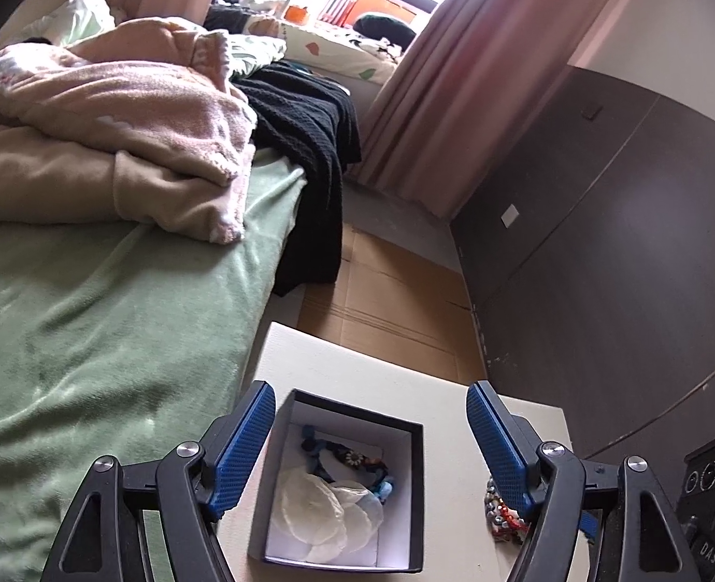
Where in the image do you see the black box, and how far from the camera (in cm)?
[414, 489], 18.7 cm

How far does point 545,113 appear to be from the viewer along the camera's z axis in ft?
3.733

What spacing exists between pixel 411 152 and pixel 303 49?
2.428 ft

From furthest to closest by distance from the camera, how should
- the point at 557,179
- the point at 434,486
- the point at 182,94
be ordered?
the point at 557,179 > the point at 182,94 > the point at 434,486

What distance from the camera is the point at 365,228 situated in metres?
1.343

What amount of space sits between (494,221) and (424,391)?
1.232 m

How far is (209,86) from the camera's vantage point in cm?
35.3

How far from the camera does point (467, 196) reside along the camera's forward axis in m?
1.571

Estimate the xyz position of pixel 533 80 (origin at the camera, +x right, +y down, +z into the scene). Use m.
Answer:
(0.791, -0.976, 1.061)

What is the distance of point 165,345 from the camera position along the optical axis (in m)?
0.227

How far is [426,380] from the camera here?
0.331 m

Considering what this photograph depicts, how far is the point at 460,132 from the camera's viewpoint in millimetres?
1314

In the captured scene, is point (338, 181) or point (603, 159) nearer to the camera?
point (338, 181)

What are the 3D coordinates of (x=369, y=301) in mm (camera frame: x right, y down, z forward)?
(40, 35, 1051)

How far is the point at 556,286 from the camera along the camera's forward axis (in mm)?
886

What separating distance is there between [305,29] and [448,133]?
2.832 ft

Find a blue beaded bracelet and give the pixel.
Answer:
(354, 463)

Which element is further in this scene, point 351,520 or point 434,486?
point 434,486

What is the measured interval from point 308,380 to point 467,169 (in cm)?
145.4
